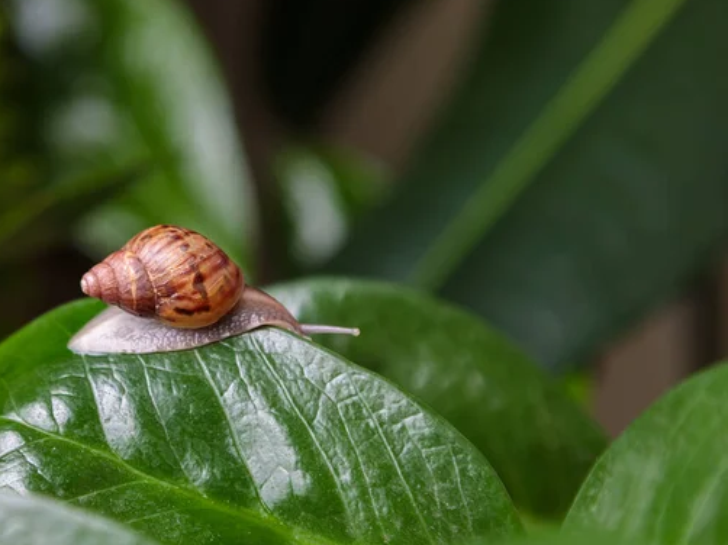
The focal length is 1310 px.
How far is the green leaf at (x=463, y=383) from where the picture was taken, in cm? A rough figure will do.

approx. 22 centimeters

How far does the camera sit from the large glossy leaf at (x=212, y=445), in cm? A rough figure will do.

approx. 19 centimeters

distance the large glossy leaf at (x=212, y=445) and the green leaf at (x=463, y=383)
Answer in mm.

approx. 54 millimeters

